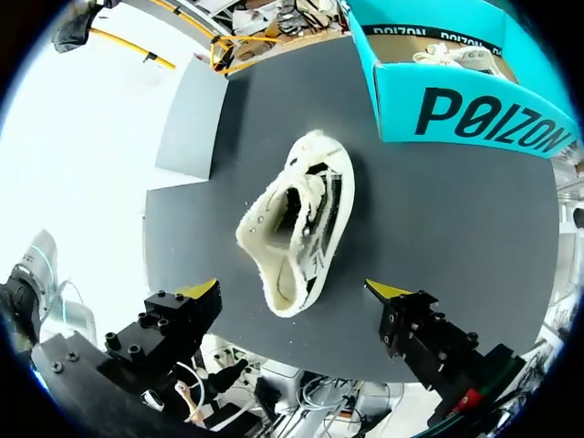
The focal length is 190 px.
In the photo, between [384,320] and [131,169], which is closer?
[384,320]

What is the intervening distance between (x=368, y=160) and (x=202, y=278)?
0.419 metres

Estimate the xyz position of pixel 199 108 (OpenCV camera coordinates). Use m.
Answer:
(-0.211, -0.244, 0.345)

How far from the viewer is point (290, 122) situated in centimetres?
31.5

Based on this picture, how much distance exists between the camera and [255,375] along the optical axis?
112.6cm

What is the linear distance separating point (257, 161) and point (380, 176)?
0.706ft

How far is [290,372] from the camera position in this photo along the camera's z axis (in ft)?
2.561

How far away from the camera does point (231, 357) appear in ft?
4.109

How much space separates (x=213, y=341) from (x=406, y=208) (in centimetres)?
183.7

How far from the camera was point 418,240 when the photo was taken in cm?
21.9

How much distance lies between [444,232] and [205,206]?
0.450m

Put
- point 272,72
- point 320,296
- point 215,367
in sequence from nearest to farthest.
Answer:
1. point 320,296
2. point 272,72
3. point 215,367

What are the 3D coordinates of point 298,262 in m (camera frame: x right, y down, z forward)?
(0.006, 0.048, 0.200)

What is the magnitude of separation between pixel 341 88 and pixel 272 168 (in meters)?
0.191

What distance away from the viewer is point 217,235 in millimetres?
378

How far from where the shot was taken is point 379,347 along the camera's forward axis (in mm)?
226

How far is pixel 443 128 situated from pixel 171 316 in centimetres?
30.8

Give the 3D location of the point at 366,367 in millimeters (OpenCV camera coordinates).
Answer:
(121, 249, 229)

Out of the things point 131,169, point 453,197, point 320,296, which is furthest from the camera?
point 131,169

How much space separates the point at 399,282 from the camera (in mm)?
227

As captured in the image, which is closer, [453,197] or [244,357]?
[453,197]

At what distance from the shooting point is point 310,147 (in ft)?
0.764

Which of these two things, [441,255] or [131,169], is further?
[131,169]
